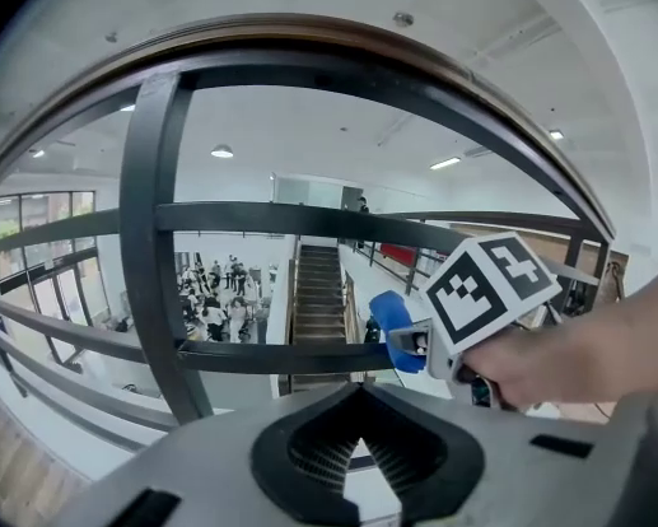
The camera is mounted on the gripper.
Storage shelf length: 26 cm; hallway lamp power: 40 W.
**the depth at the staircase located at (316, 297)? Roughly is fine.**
4.9 m

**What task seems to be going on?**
Someone seems to be wiping or handling a dark railing with a blue item, while holding a device with a marker cube on it.

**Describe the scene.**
The view looks through a dark railing on an upper level into a bright, white-walled indoor space. A staircase is in the middle, with a group of people on the lower floor to its left and tall windows further left. On the right, a hand holds a device with a black and white marker cube and a blue object near the rail.

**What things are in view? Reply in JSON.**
["dark railing", "staircase", "group of people", "hand and forearm", "white cube with black and white markers", "blue object", "black gripper jaws", "windows", "ceiling lights"]

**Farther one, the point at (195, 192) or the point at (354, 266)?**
The point at (195, 192)

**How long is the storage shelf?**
26 cm

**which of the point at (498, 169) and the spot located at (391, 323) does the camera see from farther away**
The point at (498, 169)

